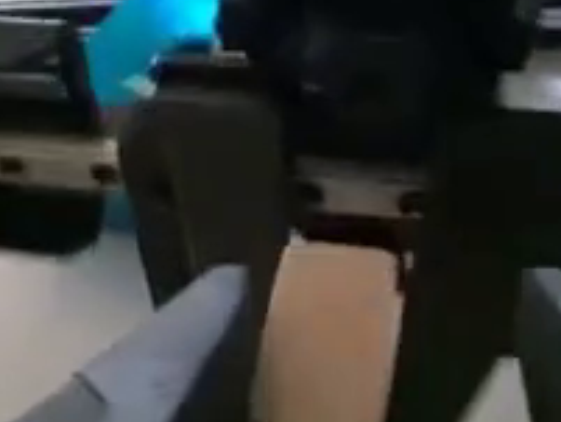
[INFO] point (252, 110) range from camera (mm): 146
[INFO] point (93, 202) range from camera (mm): 194
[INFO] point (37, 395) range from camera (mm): 421
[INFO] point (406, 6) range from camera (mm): 160
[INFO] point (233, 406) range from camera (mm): 90
